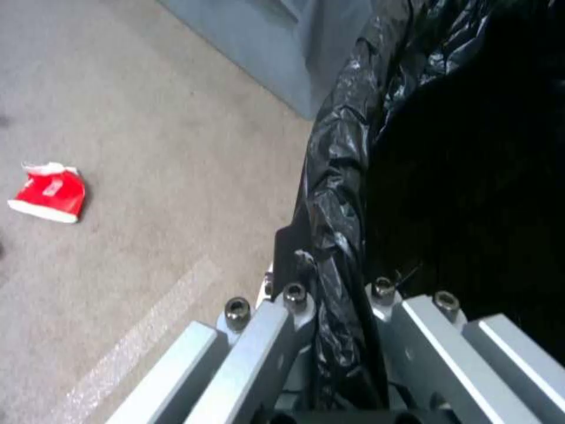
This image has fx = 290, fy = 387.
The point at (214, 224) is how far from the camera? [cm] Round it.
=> 56 cm
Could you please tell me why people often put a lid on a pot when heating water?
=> A lid keeps heat in, so the water boils sooner.
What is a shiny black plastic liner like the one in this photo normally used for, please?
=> Holding rubbish
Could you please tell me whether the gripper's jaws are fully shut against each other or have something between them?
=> The jaws are not fully shut, as there is black plastic between them.
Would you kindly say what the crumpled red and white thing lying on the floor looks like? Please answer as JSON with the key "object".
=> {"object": "crumpled carton or packet"}
